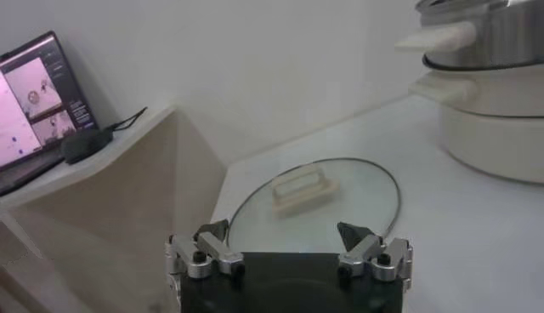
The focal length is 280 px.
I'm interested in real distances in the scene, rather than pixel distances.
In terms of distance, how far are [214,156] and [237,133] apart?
0.304 ft

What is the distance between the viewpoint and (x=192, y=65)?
2.174 ft

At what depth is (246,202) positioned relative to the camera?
0.532 metres

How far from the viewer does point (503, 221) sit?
0.975ft

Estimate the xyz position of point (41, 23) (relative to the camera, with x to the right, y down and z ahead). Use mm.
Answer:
(-530, -306, 633)

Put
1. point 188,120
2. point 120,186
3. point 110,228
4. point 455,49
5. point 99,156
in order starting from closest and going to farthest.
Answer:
point 455,49 → point 99,156 → point 188,120 → point 120,186 → point 110,228

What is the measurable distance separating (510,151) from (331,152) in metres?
0.310

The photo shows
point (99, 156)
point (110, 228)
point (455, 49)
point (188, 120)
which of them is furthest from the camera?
point (110, 228)

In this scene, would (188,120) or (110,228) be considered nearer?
(188,120)

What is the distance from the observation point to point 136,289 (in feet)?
3.139

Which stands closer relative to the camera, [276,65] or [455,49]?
[455,49]

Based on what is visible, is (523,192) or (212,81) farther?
(212,81)

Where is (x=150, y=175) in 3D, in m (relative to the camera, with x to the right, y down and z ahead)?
(-0.344, 0.050, 0.783)

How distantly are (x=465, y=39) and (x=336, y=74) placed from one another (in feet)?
1.312

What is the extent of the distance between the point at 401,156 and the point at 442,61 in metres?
0.180

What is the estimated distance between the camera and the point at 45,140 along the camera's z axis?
2.214 ft

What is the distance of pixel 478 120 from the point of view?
322mm

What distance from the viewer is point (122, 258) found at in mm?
901

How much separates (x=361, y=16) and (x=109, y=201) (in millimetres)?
833

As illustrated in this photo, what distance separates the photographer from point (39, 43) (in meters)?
0.625

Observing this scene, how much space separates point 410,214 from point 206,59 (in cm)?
54.3

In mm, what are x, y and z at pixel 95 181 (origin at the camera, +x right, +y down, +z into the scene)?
(-506, 68, 791)

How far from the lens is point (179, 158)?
76.2cm
